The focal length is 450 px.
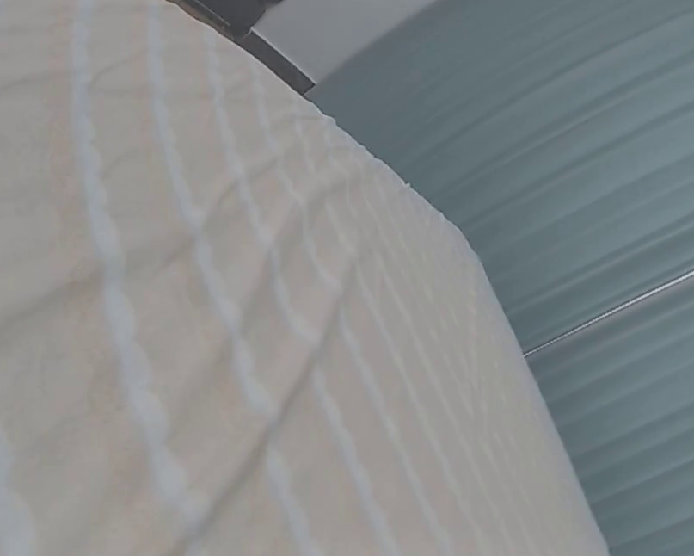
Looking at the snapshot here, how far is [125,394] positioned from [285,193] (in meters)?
0.29

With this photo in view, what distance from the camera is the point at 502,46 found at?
1.77m

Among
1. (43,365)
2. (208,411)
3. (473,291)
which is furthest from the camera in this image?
(473,291)

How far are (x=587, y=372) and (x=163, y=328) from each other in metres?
1.48

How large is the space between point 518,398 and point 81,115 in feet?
2.84

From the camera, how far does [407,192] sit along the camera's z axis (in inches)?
37.79

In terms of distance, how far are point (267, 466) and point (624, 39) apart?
1964 mm

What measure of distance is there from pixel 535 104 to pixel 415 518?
172.9 cm

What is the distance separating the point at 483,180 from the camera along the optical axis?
172.4 cm

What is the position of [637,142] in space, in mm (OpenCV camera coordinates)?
(997, -550, 1421)

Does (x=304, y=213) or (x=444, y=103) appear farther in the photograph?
(x=444, y=103)

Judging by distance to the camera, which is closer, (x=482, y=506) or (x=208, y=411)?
(x=208, y=411)

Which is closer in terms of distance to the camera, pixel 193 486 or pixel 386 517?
pixel 193 486

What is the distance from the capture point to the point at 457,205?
1.76 metres

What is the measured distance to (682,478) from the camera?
110.2 cm

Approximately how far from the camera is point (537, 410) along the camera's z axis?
0.97 metres

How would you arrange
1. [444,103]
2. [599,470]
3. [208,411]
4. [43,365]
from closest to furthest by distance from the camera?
[43,365] → [208,411] → [599,470] → [444,103]

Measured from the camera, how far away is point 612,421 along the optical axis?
50.48 inches

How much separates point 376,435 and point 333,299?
0.437ft

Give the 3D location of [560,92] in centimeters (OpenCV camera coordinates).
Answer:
(76.9, -75.6, 160.6)

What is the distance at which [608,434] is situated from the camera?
128.1 centimetres

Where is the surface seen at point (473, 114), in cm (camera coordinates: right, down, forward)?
(48.2, -68.4, 179.7)

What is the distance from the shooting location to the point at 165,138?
0.35 meters
